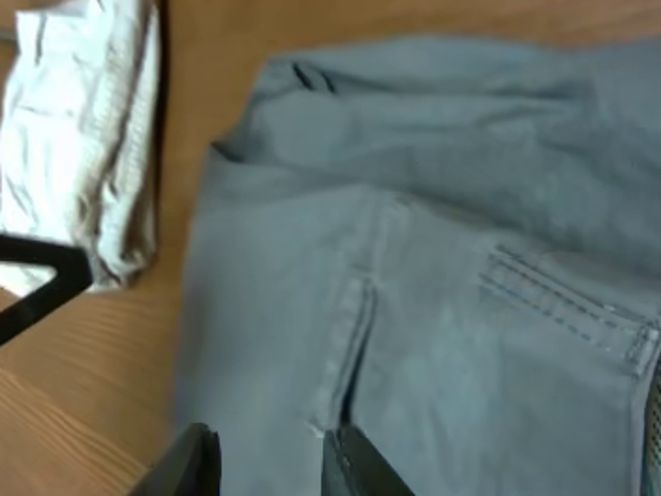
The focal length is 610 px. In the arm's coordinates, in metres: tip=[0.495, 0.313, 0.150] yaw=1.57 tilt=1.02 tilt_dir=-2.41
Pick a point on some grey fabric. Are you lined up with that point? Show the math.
Grey fabric: at (430, 160)
Spot straight below the gripper: (624, 422)
Offset right in the image ≈ -0.052 m
Offset up in the image ≈ 0.100 m
Image right, in the arm's axes = (cos(yaw), sin(yaw)) = (cos(1.57), sin(1.57)) = (0.001, 1.000)
Image up, in the arm's axes = (-sin(yaw), cos(yaw)) = (-1.000, 0.001)
Move = offset right × image right + offset up × image up = -0.052 × (0.001, 1.000) + 0.100 × (-1.000, 0.001) = (-0.100, -0.052) m
Target = tip + move = (0.495, 0.313) + (-0.100, -0.052) = (0.395, 0.261) m
Length of the move = √((-0.100)² + (-0.052)²) = 0.113 m
Lined up (within 0.02 m)? 0.113 ≥ 0.02, so no
